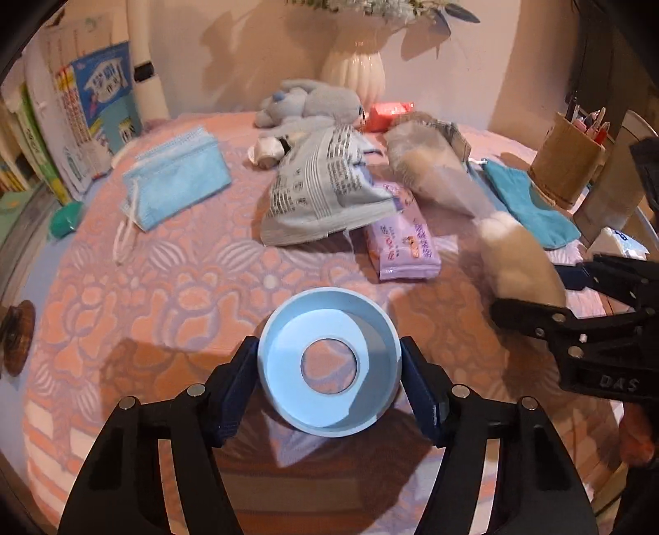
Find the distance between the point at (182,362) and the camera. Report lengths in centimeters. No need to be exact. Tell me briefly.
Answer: Looks like 11 cm.
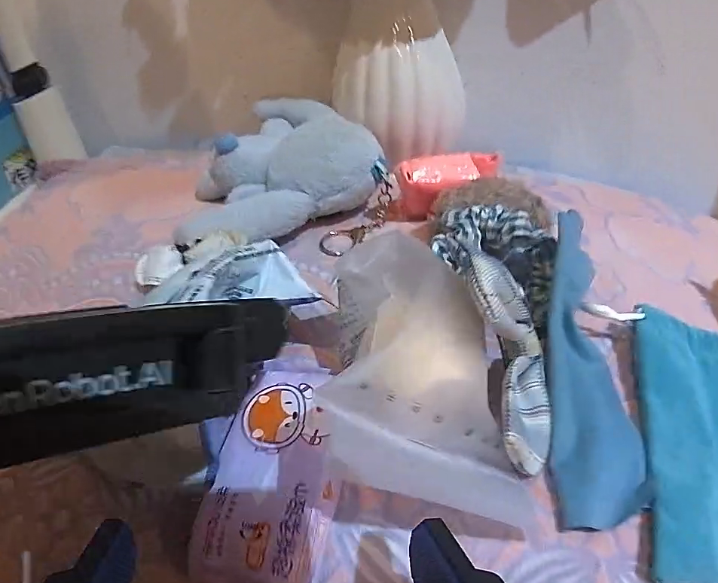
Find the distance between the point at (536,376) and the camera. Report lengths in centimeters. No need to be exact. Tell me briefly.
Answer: Looks like 15 cm.
